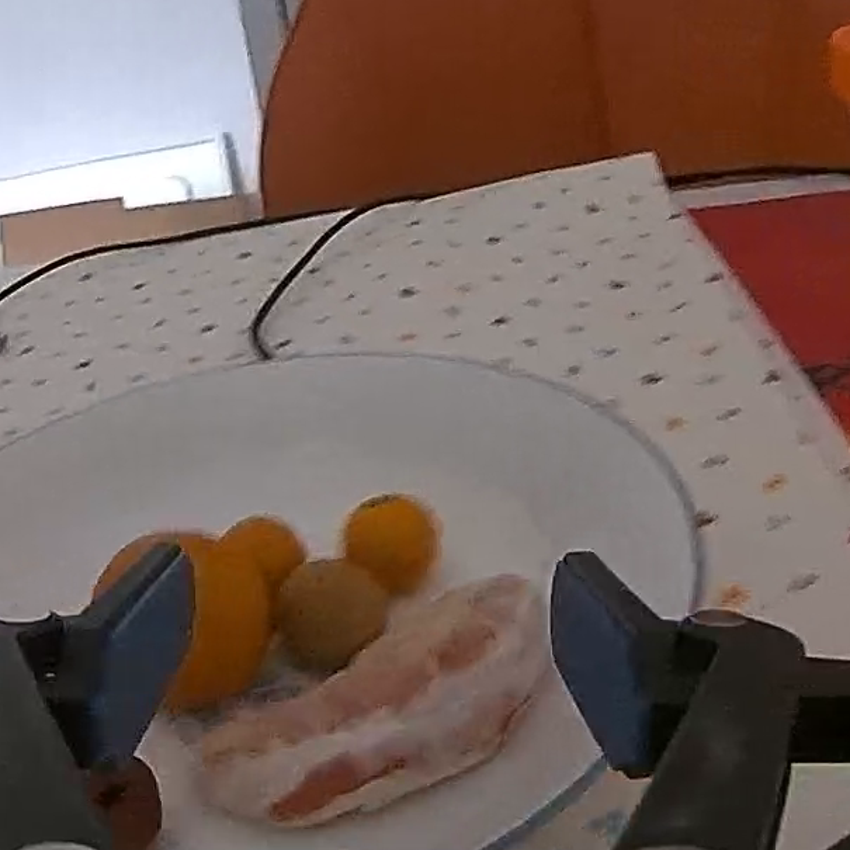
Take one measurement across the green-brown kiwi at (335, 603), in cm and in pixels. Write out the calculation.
Real size ≈ 2.7 cm
Edges: (284, 650), (370, 572)
Size in the image = √((370 - 284)² + (650 - 572)²) = 116 px
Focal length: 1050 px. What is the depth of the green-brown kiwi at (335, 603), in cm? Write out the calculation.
Depth = focal length · real size / size in the image = 1050 · 2.7 / 116 = 24.4 cm
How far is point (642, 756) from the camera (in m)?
0.091
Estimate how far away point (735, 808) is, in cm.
6.3
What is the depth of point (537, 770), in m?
0.176
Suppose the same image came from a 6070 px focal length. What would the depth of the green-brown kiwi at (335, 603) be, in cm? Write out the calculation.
Depth = focal length · real size / size in the image = 6070 · 2.7 / 116 = 141.3 cm
